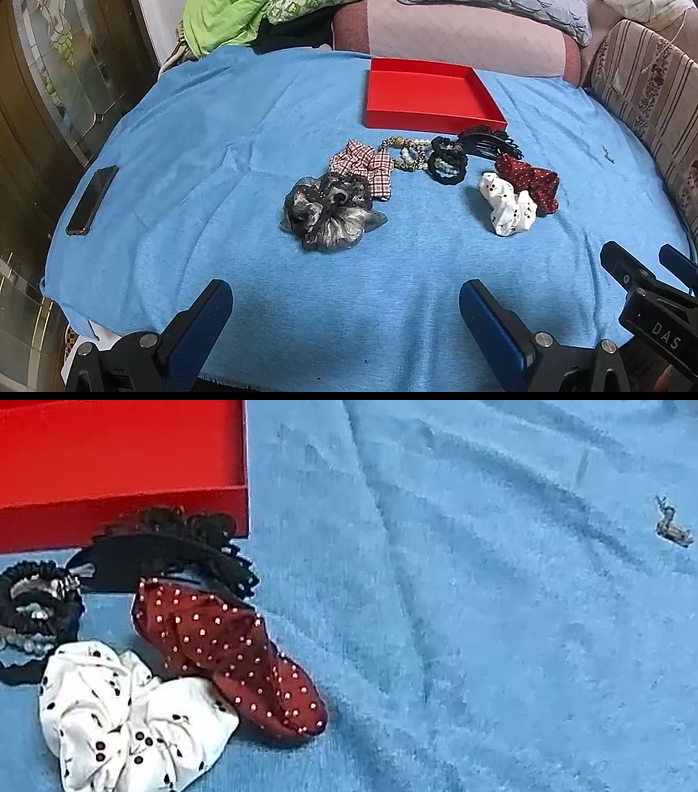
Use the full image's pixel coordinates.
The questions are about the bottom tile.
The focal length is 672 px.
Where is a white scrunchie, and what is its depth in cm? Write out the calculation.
Position in the image: (131, 738)
Edges: (39, 707), (210, 768)
Apparent span = √((210 − 39)² + (768 − 707)²) = 182 px
Real span ≈ 7.1 cm
Depth = focal length × real span / apparent span = 672 × 7.1 / 182 = 26.2 cm
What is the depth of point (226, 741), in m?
0.296
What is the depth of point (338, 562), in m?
0.390
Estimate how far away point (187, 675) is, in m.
0.279
